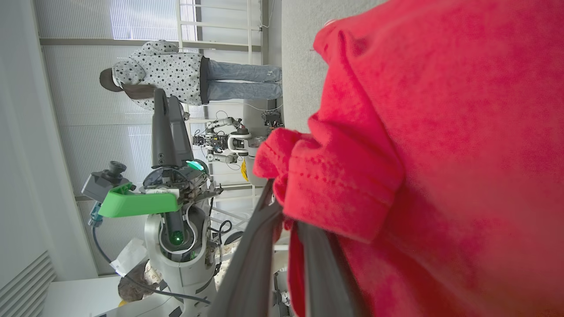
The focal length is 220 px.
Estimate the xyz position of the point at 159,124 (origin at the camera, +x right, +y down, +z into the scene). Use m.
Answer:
(-0.130, -0.034, 0.229)

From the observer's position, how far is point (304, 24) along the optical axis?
31.8 centimetres

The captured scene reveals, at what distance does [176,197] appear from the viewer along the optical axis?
220 millimetres

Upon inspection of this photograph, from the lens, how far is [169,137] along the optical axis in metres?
0.227

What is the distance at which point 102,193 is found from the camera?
237mm

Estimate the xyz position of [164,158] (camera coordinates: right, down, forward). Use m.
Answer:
(-0.122, 0.001, 0.225)

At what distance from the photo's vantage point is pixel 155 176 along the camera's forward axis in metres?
0.228

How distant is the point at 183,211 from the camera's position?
240 millimetres

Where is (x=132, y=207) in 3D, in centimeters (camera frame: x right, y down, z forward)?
(-14.6, 5.0, 21.0)

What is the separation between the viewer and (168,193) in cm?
21.7

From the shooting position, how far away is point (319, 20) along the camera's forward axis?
26.3 centimetres

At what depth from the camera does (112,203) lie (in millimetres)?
211
